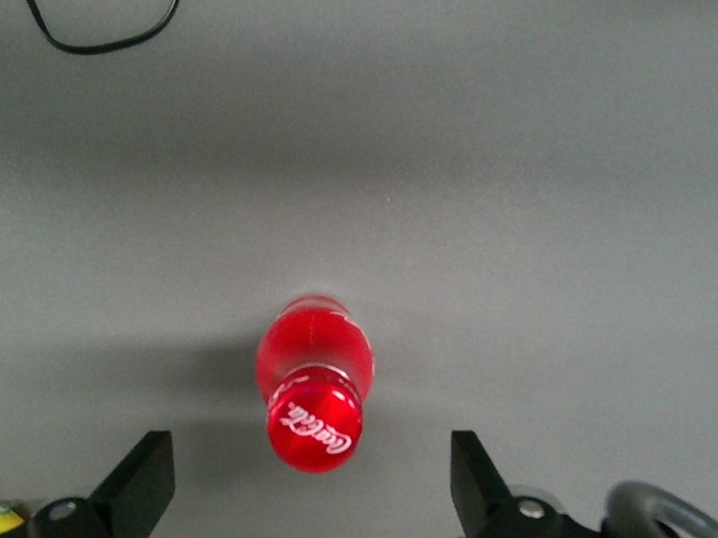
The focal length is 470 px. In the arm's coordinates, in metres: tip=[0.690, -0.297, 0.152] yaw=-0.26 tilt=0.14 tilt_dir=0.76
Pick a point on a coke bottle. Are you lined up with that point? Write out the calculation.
Coke bottle: pixel (313, 382)
Going straight down, the gripper lands at: (306, 440)
Offset right in the picture ≈ 0.004 m
Offset up in the picture ≈ 0.022 m
Picture right, in the arm's axes = (cos(yaw), sin(yaw)) = (cos(-0.26), sin(-0.26)) = (0.966, -0.257)
Picture up, in the arm's axes = (-sin(yaw), cos(yaw)) = (0.257, 0.966)
Move = offset right · picture right + offset up · picture up = 0.004 · (0.966, -0.257) + 0.022 · (0.257, 0.966) = (0.010, 0.020) m
Goal = tip + move = (0.690, -0.297) + (0.010, 0.020) = (0.700, -0.277) m
Length of the move = √(0.010² + 0.020²) = 0.022 m
Lined up (within 0.02 m)? 0.022 ≥ 0.02, so no
